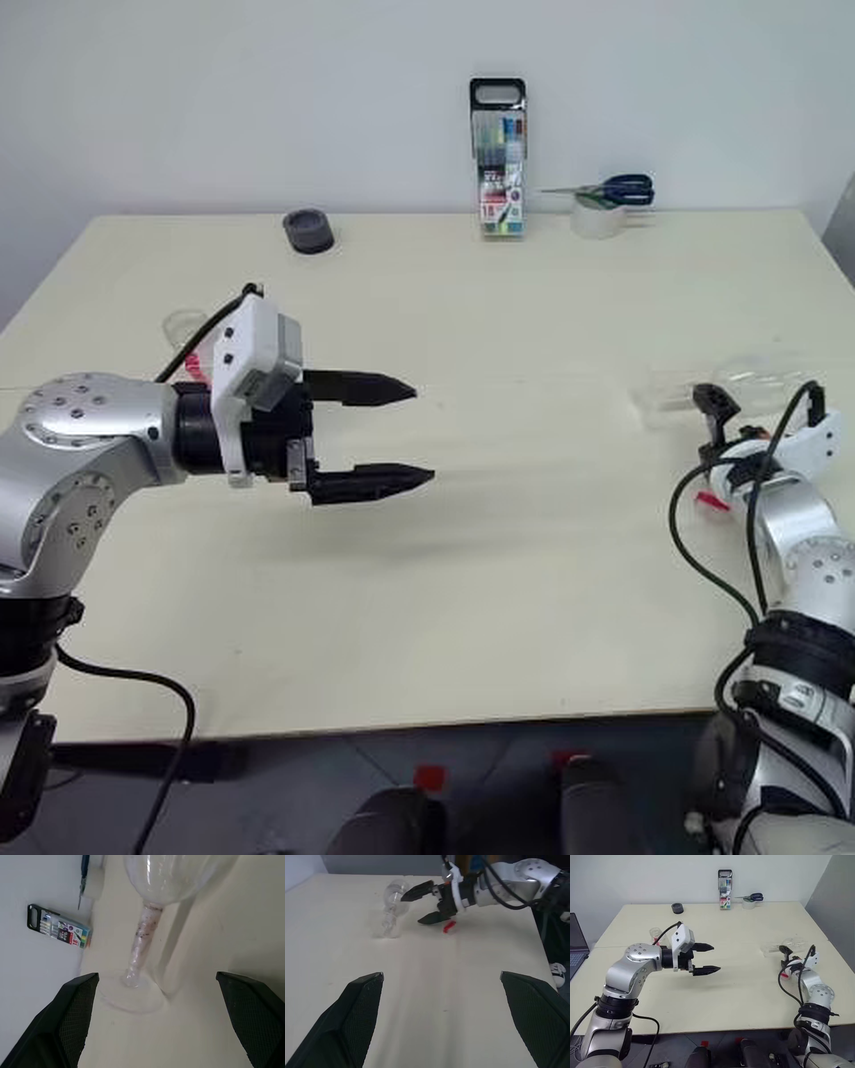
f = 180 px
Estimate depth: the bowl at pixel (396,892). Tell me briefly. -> The bowl at pixel (396,892) sits about 15.5 inches away.
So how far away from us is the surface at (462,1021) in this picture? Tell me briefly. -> Roughly 9.6 inches from the viewpoint.
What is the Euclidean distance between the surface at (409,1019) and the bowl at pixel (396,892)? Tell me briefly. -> That's roughly 11.1 inches.
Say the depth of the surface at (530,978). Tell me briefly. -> 3.2 inches.
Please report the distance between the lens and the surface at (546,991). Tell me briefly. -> Somewhere near 2.8 inches.
